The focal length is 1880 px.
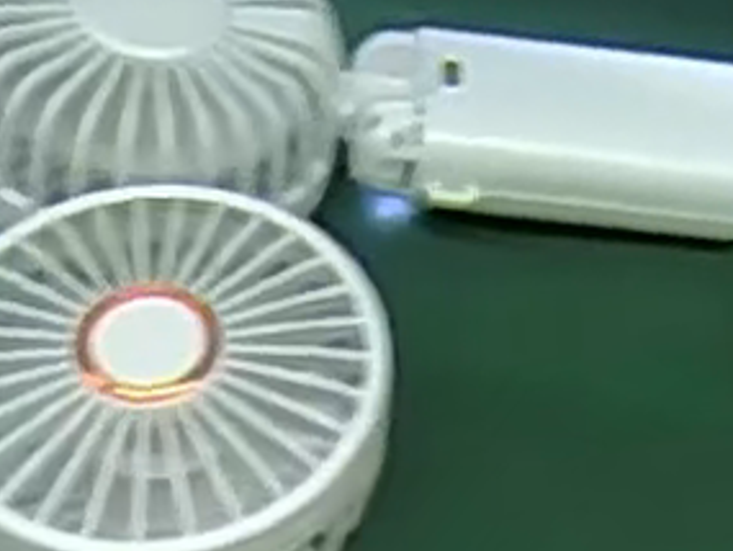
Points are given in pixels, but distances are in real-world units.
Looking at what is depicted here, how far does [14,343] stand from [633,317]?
5.69 inches

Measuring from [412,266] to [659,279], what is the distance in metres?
0.057

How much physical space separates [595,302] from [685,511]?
5.5 cm

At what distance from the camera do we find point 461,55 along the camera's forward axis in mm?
429

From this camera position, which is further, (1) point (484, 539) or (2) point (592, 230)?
(2) point (592, 230)

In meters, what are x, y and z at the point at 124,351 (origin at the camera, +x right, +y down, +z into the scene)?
(-0.045, 0.014, 0.351)

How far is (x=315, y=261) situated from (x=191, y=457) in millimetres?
52

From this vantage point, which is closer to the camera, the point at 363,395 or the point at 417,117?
the point at 363,395

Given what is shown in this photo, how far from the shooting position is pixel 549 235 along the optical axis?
43.7 cm

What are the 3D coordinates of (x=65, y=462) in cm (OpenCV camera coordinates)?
(-5.4, 3.4, 33.9)

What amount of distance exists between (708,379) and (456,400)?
0.059m

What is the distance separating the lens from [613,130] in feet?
1.393

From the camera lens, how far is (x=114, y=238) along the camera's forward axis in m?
0.373

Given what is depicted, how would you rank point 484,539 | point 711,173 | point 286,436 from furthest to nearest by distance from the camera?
point 711,173, point 484,539, point 286,436

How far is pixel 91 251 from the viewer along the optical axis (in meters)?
0.372

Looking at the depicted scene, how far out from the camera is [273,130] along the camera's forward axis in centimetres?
40.3

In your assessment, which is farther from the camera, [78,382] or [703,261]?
[703,261]

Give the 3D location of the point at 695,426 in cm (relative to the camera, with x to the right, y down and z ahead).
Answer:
(7.2, 3.3, 41.1)

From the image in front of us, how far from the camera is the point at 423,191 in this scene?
419 mm

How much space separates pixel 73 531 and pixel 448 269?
128 mm

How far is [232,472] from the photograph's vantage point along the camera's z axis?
337mm

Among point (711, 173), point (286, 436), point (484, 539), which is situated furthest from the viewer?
point (711, 173)

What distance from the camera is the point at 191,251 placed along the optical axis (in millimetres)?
371
